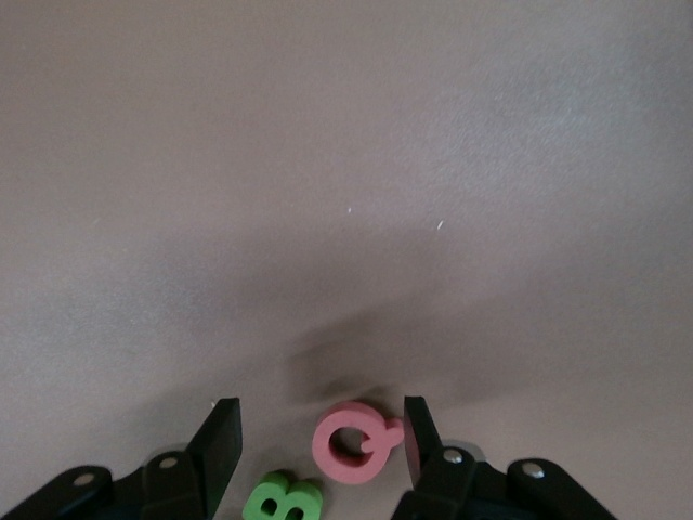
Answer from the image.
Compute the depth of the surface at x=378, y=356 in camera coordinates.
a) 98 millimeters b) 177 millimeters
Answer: b
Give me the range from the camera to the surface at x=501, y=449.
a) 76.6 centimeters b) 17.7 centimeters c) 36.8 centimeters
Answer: b
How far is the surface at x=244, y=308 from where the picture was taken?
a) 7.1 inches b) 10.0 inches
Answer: a
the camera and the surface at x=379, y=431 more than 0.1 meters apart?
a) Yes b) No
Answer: a
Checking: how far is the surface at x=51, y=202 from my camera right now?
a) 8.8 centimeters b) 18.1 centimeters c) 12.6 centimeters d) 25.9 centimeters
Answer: b
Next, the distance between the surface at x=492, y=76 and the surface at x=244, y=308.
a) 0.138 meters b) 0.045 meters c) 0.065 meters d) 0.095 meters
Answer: a
